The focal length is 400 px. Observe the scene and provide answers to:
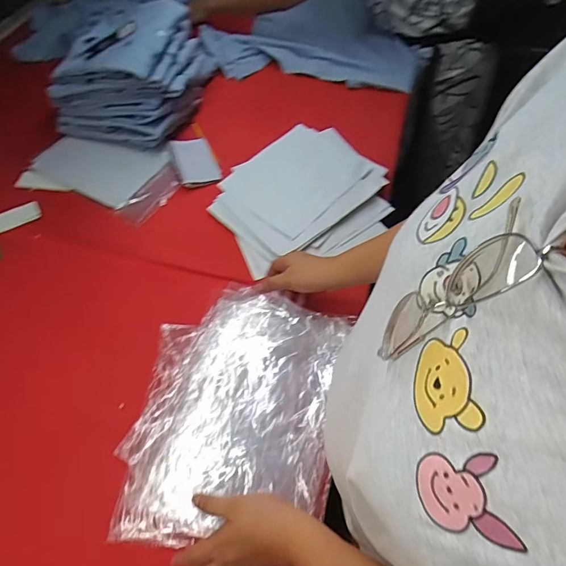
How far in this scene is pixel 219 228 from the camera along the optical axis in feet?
2.542

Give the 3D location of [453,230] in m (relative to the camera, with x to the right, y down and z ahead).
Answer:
(0.116, -0.036, 0.271)

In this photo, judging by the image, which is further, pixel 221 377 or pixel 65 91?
pixel 65 91

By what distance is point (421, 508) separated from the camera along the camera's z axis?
22.1 cm

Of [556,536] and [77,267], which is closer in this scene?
[556,536]

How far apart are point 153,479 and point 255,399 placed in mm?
174

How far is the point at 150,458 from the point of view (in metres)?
0.561

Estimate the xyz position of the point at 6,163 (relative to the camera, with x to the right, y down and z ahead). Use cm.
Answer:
(-64.4, -27.9, 92.9)

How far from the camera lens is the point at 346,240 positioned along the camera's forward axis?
0.763 m

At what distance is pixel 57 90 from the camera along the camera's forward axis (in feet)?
2.809

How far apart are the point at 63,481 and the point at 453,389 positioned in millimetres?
562

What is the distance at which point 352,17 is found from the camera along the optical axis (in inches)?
42.67

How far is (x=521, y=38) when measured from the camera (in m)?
1.478

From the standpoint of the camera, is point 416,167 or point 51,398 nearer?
point 51,398

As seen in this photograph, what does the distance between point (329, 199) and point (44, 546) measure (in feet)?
2.333

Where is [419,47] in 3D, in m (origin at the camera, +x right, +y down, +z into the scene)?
(0.382, -0.662, 1.120)

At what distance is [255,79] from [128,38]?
0.393 metres

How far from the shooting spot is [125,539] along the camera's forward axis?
505 mm

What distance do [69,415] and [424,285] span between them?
0.582 metres

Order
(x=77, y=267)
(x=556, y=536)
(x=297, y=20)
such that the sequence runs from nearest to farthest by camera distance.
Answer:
(x=556, y=536) < (x=77, y=267) < (x=297, y=20)

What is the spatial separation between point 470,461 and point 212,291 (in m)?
0.559

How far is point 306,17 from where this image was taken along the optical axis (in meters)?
1.095

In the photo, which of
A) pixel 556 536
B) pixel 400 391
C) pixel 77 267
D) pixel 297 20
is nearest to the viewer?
pixel 556 536
